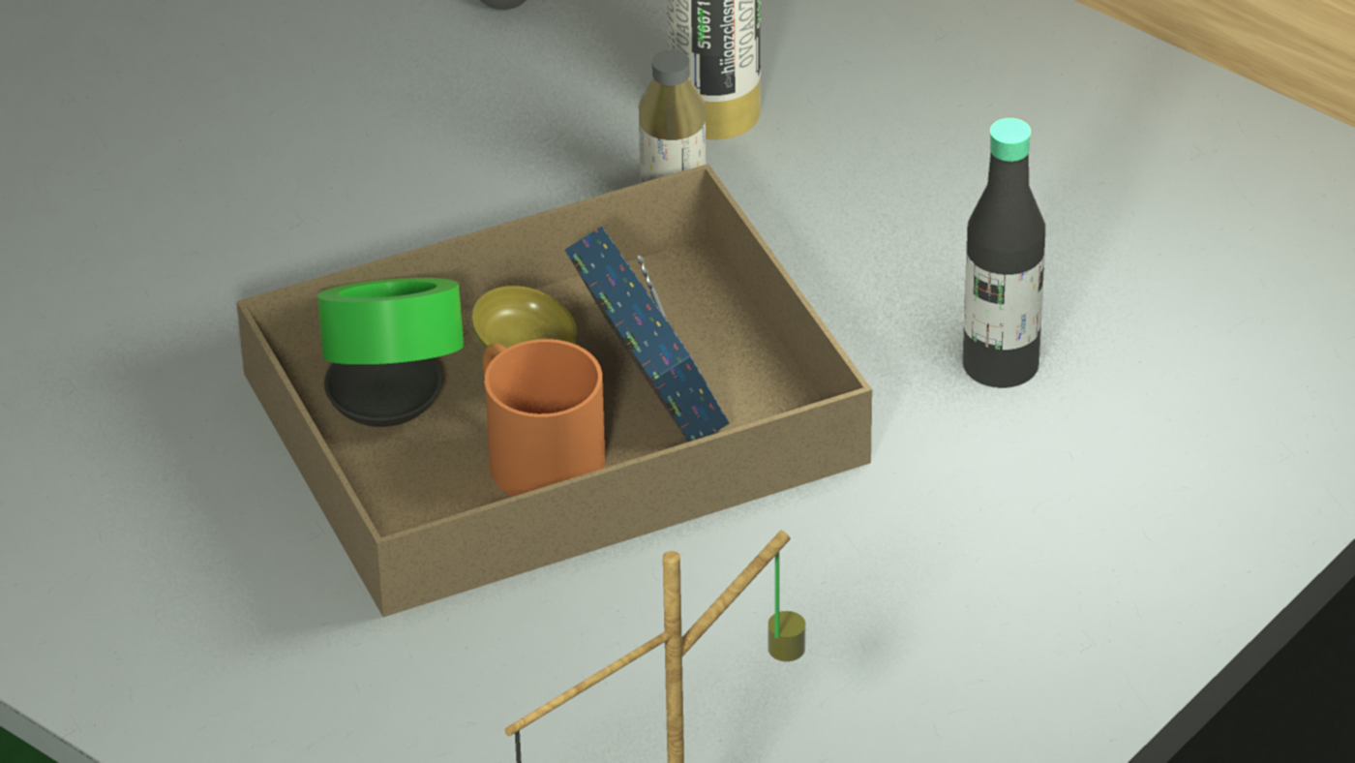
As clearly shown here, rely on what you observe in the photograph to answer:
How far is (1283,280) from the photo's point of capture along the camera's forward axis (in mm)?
3706

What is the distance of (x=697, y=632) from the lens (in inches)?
121.32

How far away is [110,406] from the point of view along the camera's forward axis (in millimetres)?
3614

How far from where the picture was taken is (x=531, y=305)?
3620 mm

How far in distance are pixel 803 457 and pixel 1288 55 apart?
2.055 ft

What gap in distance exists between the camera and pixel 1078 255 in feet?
12.248

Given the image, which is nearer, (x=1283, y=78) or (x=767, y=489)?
(x=767, y=489)

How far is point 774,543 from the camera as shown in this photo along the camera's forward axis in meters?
3.104

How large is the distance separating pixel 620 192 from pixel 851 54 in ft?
1.121

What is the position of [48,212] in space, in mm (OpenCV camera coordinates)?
(-513, -138, 3793)

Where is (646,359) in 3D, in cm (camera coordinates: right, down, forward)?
(-2.4, -1.6, 351.5)

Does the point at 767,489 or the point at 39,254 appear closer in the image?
the point at 767,489

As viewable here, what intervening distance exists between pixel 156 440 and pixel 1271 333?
87.6 centimetres

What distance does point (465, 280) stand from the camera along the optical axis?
367.0 centimetres

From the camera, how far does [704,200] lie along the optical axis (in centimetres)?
372.5

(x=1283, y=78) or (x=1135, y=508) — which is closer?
(x=1135, y=508)

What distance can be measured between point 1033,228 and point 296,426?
0.578m
